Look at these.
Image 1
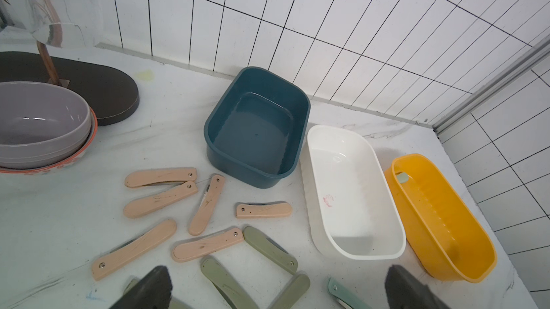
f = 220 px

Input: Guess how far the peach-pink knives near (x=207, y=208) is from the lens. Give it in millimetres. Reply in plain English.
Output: Measured from the camera, the peach-pink knives near (x=207, y=208) is 341 millimeters away.
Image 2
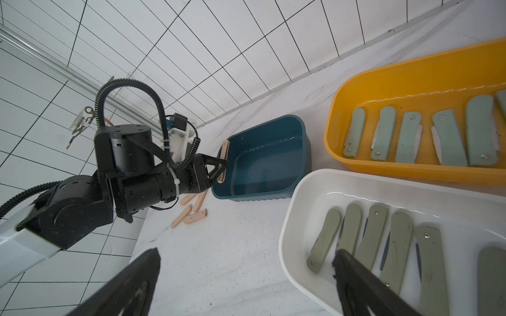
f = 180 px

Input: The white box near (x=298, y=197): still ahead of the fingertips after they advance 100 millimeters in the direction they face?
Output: Yes
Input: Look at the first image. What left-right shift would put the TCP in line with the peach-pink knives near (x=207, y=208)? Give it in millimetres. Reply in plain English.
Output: Taken left-right from the claw, the peach-pink knives near (x=207, y=208) is located 99 millimeters to the left.
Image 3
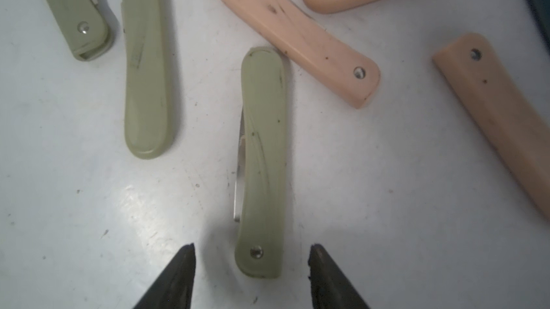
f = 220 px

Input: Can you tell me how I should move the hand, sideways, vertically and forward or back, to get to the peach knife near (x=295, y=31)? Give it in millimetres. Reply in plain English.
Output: Using the gripper's own axes, the move from the fingertips to the peach knife near (x=295, y=31) is 20 millimeters to the right, 81 millimeters up and 52 millimeters forward.
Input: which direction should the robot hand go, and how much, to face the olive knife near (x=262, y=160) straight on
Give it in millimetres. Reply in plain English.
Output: The end effector points straight at the olive knife near (x=262, y=160) after shifting 4 millimeters to the right and 33 millimeters up.
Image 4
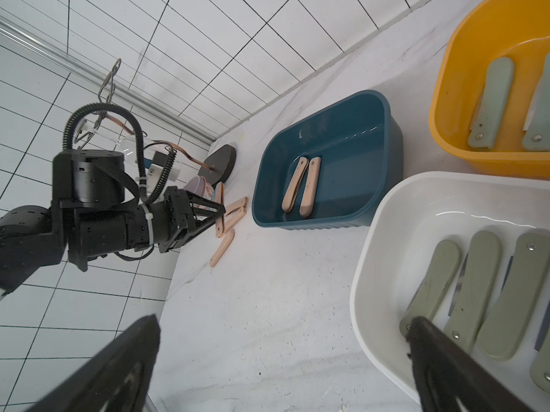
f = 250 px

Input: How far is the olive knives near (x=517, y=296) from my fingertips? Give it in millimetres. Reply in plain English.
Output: From the fingertips, the distance to the olive knives near (x=517, y=296) comes to 213 millimeters.
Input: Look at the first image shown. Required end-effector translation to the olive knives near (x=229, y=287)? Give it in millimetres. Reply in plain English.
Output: The arm brings its fingertips to the olive knives near (x=229, y=287) by translating the gripper 58 millimeters to the left, 200 millimeters down and 124 millimeters forward.
